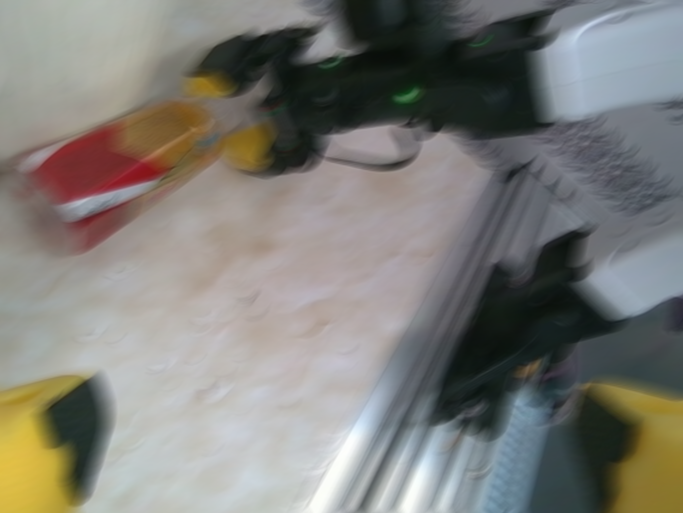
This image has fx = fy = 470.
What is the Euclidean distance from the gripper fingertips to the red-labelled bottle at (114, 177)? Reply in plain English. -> The gap from the gripper tips to the red-labelled bottle at (114, 177) is around 28.9 centimetres.
